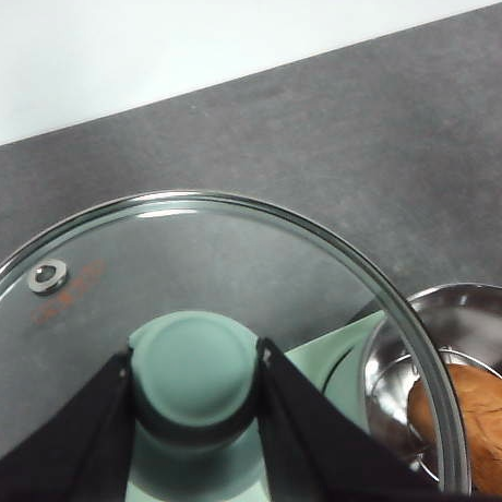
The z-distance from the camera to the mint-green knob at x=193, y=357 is 10.8 centimeters.
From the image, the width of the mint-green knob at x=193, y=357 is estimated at 2.5 centimeters.
